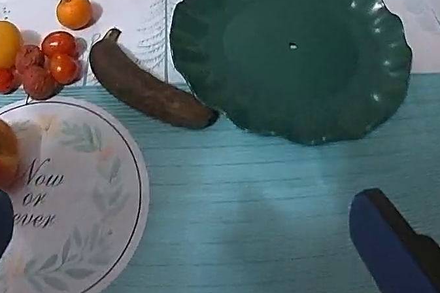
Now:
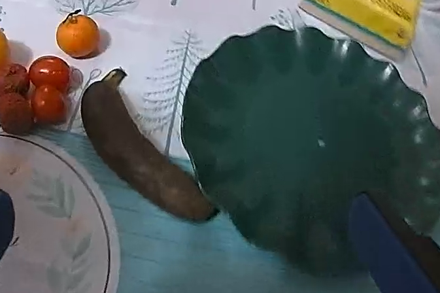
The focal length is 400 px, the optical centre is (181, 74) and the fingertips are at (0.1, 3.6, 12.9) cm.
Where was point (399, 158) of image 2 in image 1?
[363, 48]
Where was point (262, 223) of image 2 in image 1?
[255, 115]
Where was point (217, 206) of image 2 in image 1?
[215, 109]
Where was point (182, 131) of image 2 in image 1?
[174, 61]
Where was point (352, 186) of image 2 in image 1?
[326, 77]
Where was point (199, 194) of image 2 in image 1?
[197, 103]
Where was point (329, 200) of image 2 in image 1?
[308, 89]
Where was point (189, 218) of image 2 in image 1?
[195, 125]
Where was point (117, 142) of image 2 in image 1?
[125, 83]
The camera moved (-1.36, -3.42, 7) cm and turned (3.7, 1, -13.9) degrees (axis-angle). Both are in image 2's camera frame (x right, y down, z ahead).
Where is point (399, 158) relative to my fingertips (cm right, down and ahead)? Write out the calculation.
Match in image 1: (363, 48)
Lens distortion: too large to triangulate
Depth ≈ 31.3 cm
Right of the camera ≈ 19.4 cm
Down from the camera ≈ 7.5 cm
Offset = (right, down, depth) − fingertips = (19.4, 7.5, 31.3) − (0.1, 3.6, 12.9) = (19.3, 3.9, 18.4) cm
Between the fingers? no
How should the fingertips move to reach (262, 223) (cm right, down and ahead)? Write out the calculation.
Match in image 1: (255, 115)
Lens distortion: too large to triangulate
Depth ≈ 25.3 cm
Right of the camera ≈ 5.4 cm
Down from the camera ≈ 10.0 cm
Offset = (right, down, depth) − fingertips = (5.4, 10.0, 25.3) − (0.1, 3.6, 12.9) = (5.3, 6.4, 12.4) cm
Between the fingers? no
